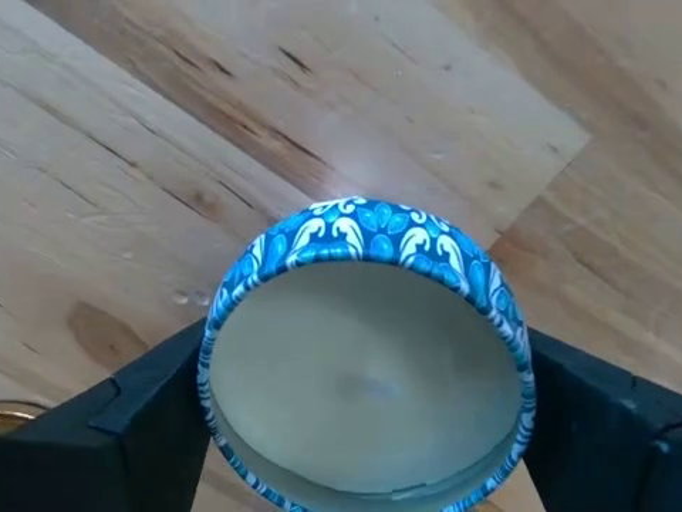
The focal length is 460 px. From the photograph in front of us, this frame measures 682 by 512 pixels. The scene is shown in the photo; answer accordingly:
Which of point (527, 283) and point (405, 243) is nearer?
point (405, 243)

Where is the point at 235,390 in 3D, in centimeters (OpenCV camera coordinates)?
(-2.1, 2.7, 9.3)

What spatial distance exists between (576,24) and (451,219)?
43mm

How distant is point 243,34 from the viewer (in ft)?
0.297

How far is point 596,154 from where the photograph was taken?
0.096 m

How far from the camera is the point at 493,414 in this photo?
0.296ft

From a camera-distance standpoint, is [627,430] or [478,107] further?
[478,107]

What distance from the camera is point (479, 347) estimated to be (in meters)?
0.086

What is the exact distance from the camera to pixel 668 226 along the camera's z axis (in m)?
0.101

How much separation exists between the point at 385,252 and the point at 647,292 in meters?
0.071

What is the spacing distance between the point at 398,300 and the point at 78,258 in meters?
0.081

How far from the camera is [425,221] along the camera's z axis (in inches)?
3.33

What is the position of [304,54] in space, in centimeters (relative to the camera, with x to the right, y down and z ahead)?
(-0.7, -4.0, 9.2)

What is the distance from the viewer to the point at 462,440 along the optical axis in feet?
0.310

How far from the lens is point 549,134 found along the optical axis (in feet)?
0.312

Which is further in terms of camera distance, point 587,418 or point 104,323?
point 104,323

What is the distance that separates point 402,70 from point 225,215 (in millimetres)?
50
